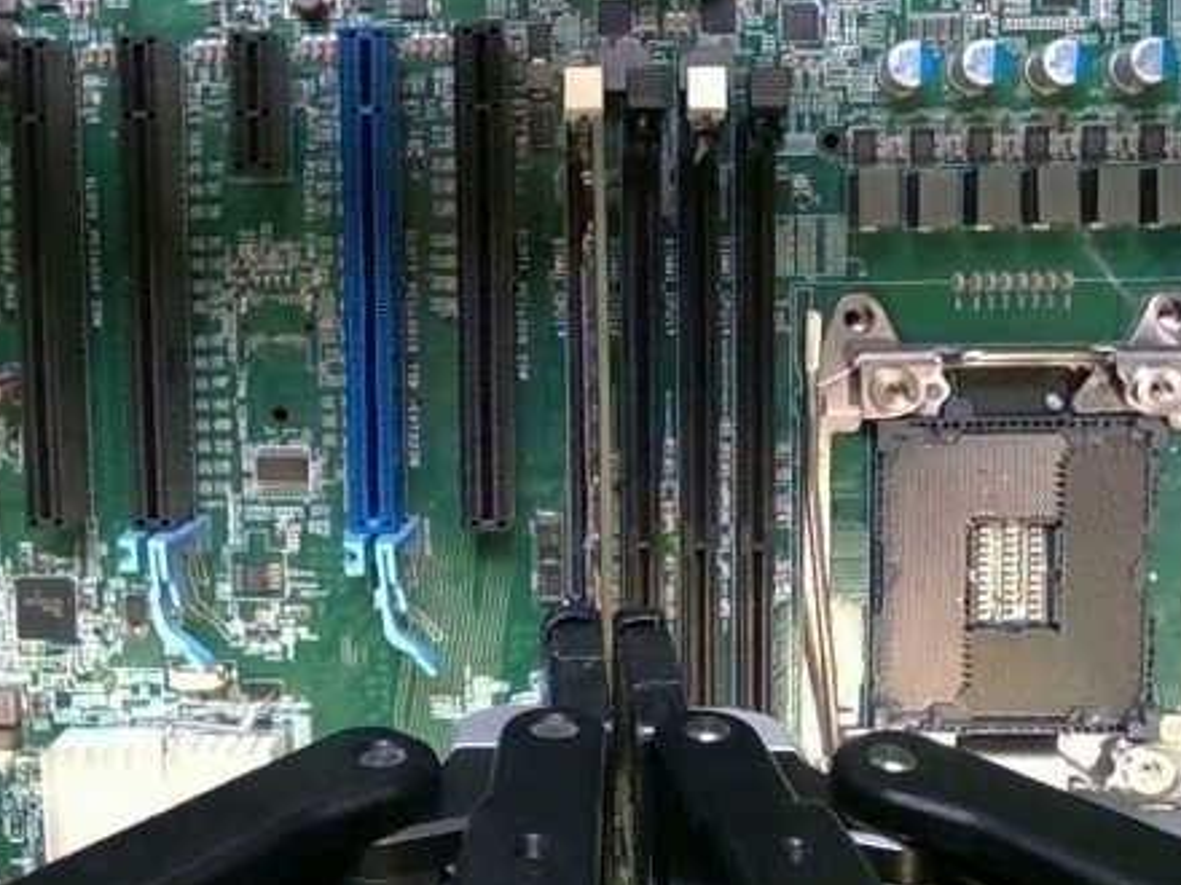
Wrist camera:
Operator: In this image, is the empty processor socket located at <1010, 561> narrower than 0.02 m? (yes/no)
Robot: no
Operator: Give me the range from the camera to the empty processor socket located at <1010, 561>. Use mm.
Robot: 191 mm
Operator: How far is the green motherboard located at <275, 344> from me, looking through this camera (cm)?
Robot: 19.8 cm
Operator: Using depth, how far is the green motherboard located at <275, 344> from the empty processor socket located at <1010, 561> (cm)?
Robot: 14.1 cm
